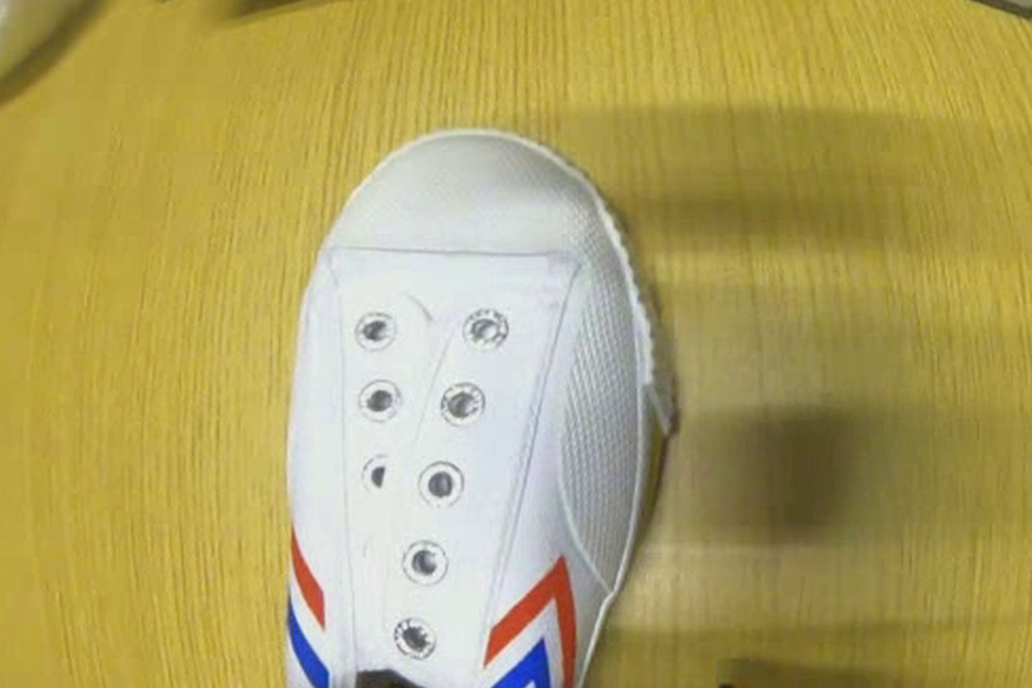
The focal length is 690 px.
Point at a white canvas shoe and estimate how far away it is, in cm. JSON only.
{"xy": [463, 427], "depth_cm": 14.1}
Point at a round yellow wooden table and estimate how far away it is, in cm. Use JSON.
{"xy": [990, 345], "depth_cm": 16.3}
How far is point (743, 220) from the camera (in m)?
0.178
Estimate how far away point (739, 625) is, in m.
0.169
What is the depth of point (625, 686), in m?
0.173
